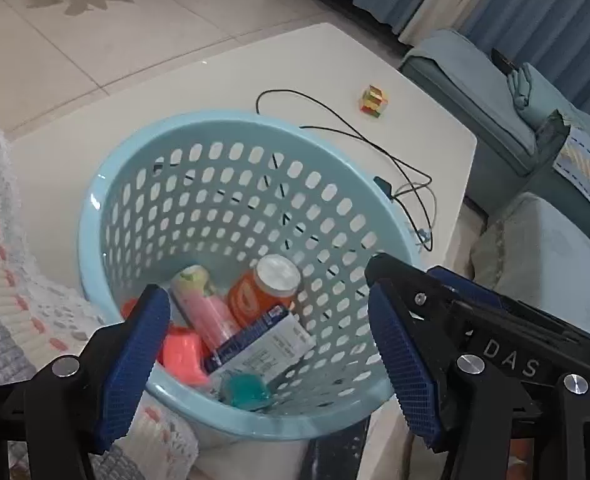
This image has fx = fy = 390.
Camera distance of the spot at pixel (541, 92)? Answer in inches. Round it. 56 inches
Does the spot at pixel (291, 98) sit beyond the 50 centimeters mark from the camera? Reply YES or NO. YES
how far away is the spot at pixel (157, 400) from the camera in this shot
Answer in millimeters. 170 millimeters
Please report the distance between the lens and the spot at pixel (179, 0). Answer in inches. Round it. 65 inches
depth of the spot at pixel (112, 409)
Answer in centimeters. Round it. 7 centimeters
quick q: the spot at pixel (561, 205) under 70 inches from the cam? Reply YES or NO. YES
